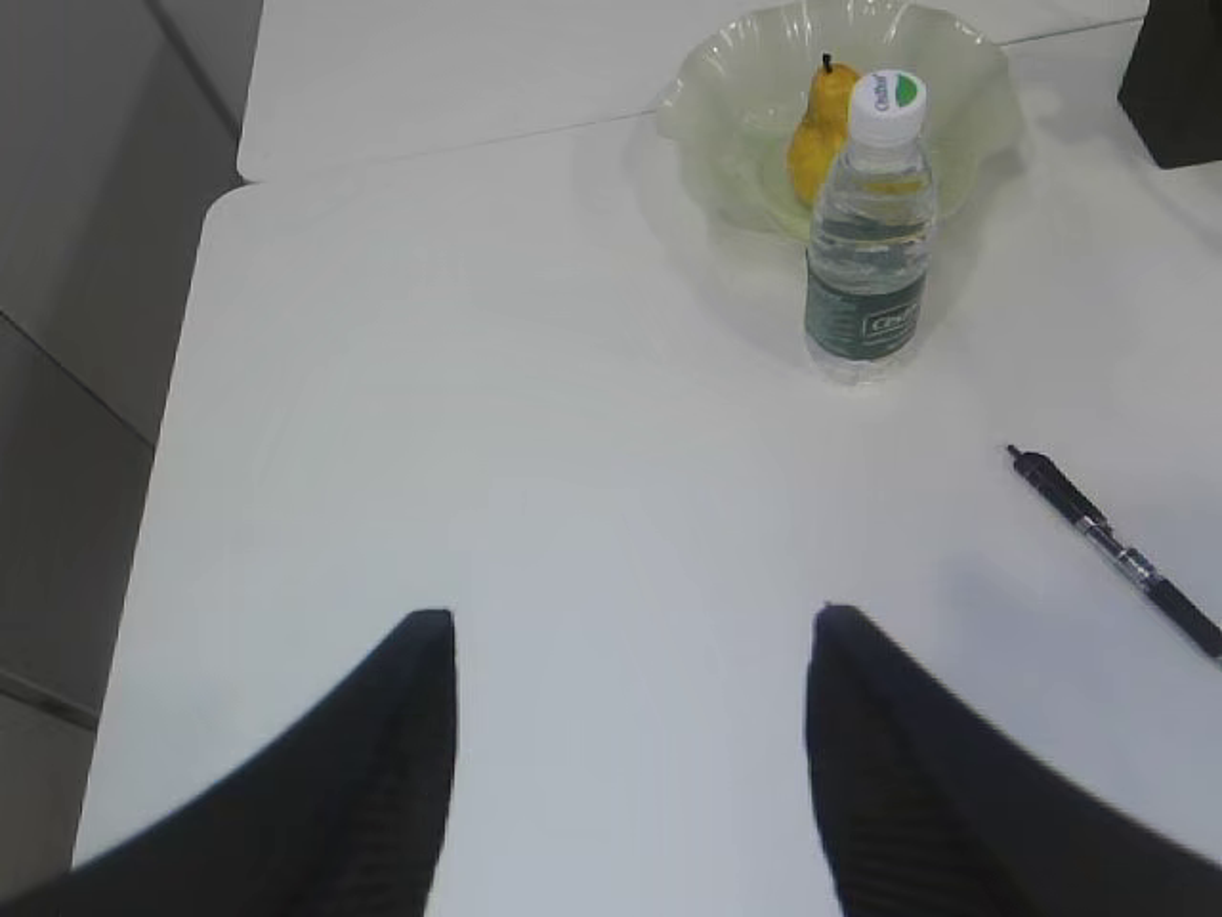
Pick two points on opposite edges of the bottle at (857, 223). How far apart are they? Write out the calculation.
Actual size ≈ 5.6 cm
Endpoints: (814, 216), (933, 236)
Size in the image = sqrt((933 - 814)^2 + (236 - 216)^2) = 121 px
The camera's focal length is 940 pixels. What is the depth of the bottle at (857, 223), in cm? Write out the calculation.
Depth = focal length * actual size / size in the image = 940 * 5.6 / 121 = 43.5 cm
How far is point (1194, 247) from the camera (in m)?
0.548
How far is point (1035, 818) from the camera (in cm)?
7.3
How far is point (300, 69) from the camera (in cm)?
78.3
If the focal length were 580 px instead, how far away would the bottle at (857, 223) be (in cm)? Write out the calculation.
Depth = focal length * actual size / size in the image = 580 * 5.6 / 121 = 26.8 cm
